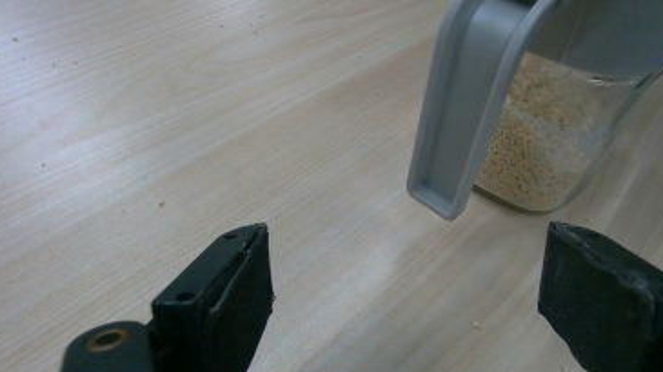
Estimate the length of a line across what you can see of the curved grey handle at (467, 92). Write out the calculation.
Physical size ≈ 2.1 cm
Edges: (431, 76), (500, 108)
Size in pixels = √((500 − 431)² + (108 − 76)²) = 76 px
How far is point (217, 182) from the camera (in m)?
0.176
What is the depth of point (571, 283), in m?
0.087
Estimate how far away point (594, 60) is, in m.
0.111
